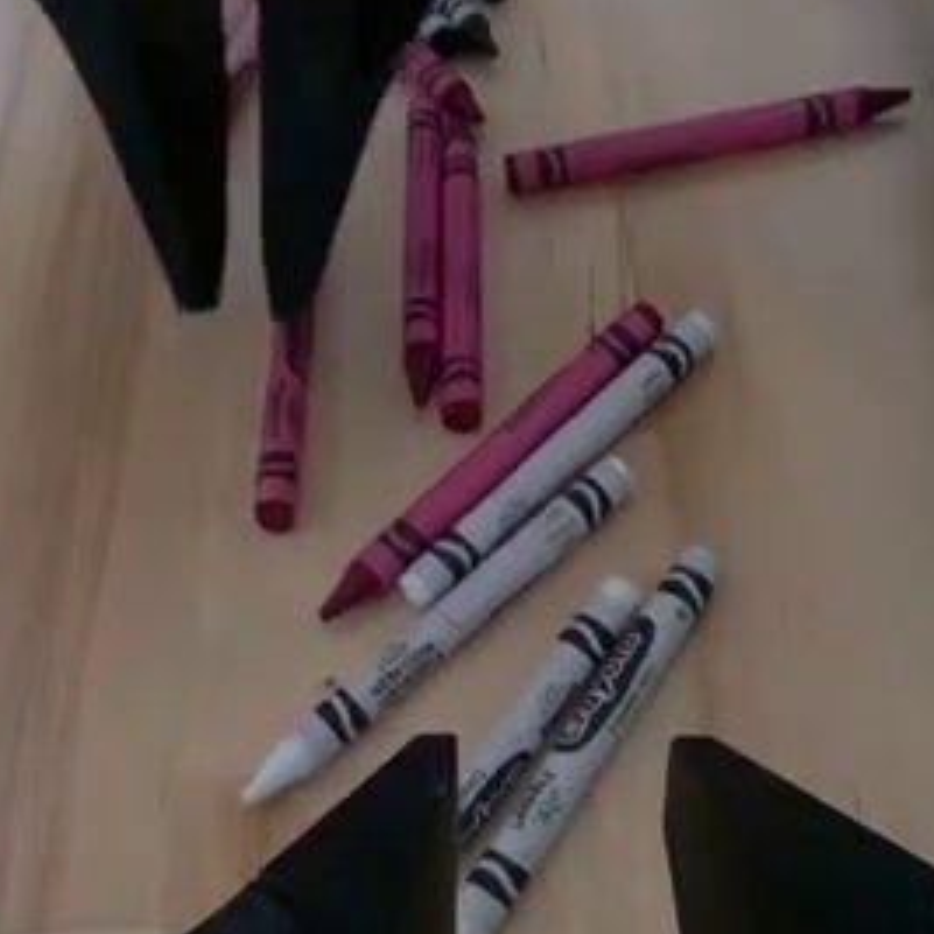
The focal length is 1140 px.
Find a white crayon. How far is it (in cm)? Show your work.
Location: (341, 715)
Opposite edges: (245, 799), (628, 471)
Apparent size = sqrt((628 - 245)**2 + (799 - 471)**2) = 504 px
Physical size ~ 9.2 cm
Distance = focal length * physical size / apparent size = 1140 * 9.2 / 504 = 20.8 cm
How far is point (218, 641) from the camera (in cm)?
21.6
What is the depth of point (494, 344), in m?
0.242
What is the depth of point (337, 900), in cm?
7.1
